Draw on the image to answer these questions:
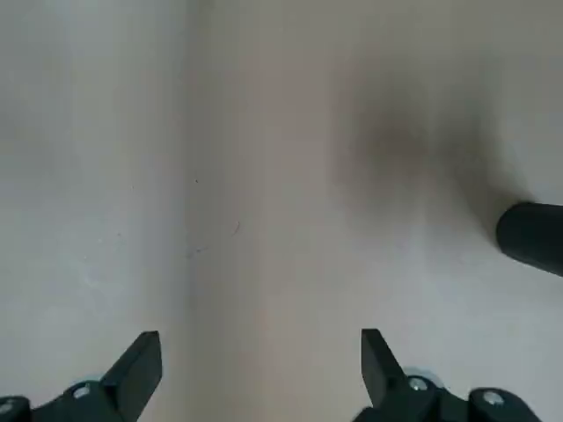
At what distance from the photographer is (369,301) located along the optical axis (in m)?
0.552

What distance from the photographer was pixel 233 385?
1.876ft

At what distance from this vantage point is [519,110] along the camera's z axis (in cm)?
51.6

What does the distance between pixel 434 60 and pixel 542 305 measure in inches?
16.82

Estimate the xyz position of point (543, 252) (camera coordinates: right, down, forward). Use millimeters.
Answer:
(334, 52, 433)

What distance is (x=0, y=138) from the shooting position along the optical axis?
540 millimetres

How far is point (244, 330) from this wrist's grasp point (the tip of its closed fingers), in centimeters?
43.4

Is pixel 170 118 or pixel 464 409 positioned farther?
pixel 170 118

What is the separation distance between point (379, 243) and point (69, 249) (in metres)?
0.506

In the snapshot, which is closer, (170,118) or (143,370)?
(143,370)

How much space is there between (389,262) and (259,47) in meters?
0.391

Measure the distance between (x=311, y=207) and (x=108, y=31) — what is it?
1.364ft

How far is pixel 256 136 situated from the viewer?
0.530m

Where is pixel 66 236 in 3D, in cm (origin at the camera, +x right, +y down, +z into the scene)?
(-35.4, 3.9, 55.4)

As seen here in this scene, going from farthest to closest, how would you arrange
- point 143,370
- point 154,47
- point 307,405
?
point 307,405 > point 154,47 > point 143,370

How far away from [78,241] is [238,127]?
12.66 inches

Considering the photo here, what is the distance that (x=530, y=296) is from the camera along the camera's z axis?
545mm

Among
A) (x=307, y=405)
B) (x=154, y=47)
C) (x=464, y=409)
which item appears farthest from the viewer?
(x=307, y=405)

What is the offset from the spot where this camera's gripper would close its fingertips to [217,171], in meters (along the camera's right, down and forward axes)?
(-0.094, -0.119, 0.382)

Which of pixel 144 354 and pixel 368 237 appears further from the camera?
pixel 368 237

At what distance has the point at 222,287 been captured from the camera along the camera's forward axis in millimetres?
556

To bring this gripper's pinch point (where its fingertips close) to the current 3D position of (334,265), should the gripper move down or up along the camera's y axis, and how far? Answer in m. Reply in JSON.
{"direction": "down", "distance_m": 0.031}

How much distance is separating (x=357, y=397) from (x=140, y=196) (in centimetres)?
49.0

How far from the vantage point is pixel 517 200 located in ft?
1.739

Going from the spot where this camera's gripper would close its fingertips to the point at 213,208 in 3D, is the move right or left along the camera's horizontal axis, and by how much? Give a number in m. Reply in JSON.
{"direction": "left", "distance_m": 0.102}

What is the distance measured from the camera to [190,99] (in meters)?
0.527

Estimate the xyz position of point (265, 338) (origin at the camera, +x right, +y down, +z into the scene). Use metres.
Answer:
(-0.029, 0.209, 0.563)
